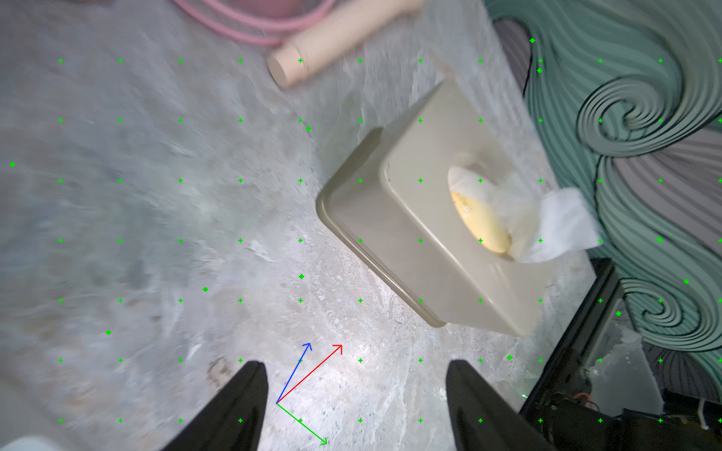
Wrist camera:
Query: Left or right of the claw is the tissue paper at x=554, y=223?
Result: right
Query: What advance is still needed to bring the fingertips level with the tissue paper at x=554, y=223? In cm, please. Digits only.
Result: 9.1
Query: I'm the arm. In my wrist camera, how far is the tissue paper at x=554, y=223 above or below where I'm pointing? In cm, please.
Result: 1.5 up
